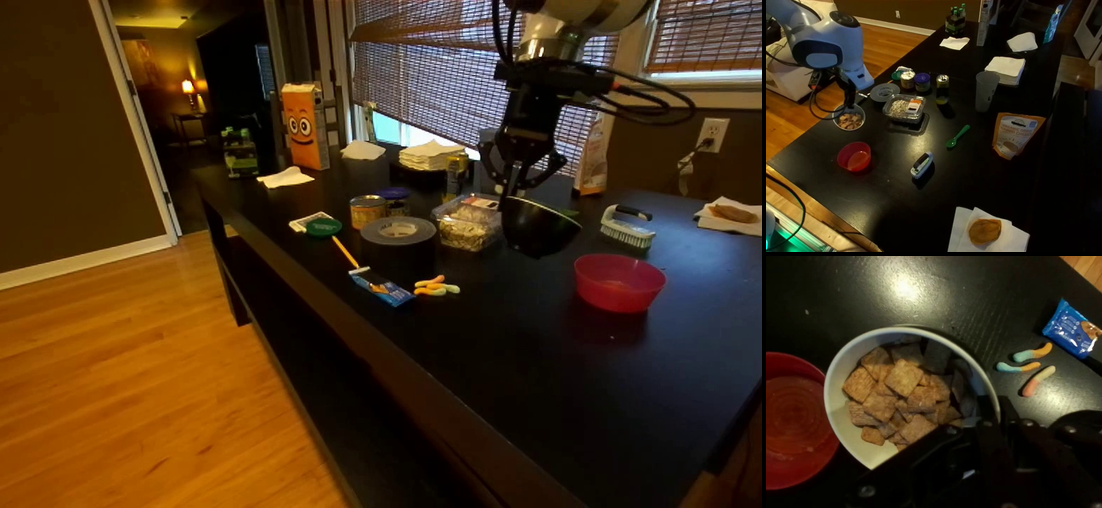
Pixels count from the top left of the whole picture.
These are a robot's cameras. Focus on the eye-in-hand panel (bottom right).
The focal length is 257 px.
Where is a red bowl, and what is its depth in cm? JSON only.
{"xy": [782, 421], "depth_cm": 27.1}
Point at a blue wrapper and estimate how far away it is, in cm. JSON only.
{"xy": [1079, 333], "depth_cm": 32.3}
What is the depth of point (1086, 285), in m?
0.34
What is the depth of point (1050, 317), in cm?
33.0
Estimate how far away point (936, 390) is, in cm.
18.3
